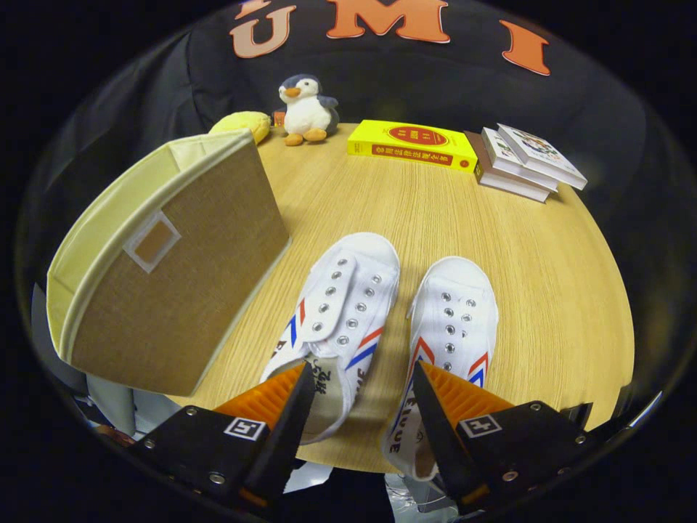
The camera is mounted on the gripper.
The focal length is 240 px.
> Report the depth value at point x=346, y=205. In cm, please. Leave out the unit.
35.5
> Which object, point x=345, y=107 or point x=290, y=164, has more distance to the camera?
point x=345, y=107
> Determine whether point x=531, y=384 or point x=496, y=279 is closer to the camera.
point x=531, y=384
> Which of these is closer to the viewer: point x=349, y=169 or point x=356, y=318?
point x=356, y=318
